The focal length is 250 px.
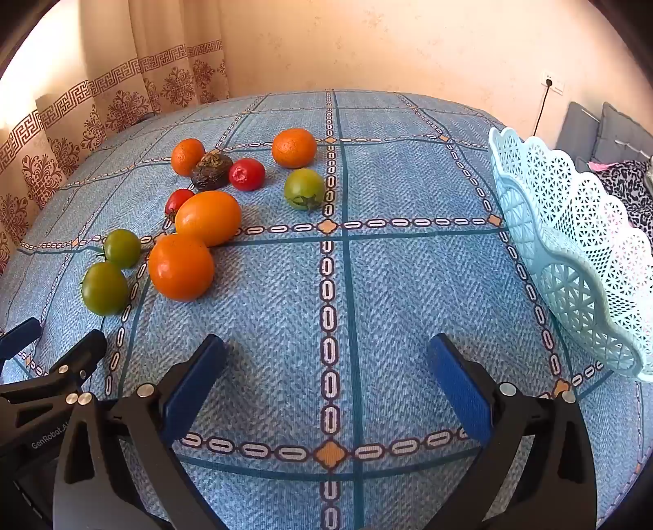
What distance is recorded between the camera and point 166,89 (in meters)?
0.510

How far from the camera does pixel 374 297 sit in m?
0.127

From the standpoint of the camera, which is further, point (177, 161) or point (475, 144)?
point (475, 144)

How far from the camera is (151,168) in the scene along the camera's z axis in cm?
22.3

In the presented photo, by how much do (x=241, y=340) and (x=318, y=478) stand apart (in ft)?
0.245

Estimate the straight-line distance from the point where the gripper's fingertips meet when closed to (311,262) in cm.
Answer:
4.2

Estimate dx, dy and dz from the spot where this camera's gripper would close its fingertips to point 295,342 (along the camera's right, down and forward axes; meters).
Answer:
(-0.015, -0.001, -0.015)

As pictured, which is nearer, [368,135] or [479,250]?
[479,250]

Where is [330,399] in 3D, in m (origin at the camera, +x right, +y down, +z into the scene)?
(0.003, 0.057, 0.097)

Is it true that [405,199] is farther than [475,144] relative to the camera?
No

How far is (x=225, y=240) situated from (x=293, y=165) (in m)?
0.091

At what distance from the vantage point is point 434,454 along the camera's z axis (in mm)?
78

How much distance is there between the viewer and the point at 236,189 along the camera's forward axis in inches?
7.52

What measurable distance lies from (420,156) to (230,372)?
23.3 centimetres

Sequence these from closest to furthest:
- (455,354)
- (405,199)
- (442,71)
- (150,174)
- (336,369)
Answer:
(455,354), (336,369), (405,199), (150,174), (442,71)

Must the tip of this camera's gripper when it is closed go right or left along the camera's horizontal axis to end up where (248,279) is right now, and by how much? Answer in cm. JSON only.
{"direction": "left", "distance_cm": 4.3}

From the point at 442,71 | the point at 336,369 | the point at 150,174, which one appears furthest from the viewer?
the point at 442,71

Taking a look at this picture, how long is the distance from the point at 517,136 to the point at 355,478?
0.810 feet

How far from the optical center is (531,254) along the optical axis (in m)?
0.085

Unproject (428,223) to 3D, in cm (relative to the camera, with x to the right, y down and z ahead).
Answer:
(7.0, -3.0, 15.7)

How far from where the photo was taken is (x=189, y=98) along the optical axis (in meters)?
0.574

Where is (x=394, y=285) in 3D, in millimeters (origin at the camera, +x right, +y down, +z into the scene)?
(38, 10, 131)

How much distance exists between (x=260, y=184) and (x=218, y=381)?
0.143 metres

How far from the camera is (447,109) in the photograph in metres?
0.313

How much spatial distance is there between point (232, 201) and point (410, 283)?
0.377 ft

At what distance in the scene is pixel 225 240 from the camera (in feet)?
0.484

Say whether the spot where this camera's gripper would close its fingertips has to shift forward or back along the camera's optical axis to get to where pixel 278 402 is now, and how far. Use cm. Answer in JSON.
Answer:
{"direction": "back", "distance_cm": 3.3}
